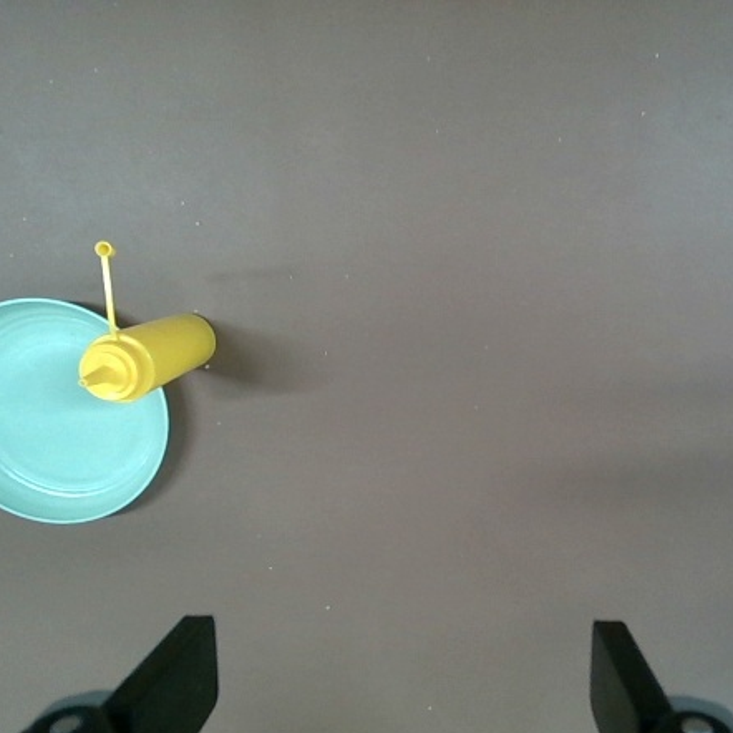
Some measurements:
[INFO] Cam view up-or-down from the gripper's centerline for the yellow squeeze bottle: Up.
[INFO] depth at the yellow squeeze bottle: 0.413 m.
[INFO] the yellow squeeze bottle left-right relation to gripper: Left.
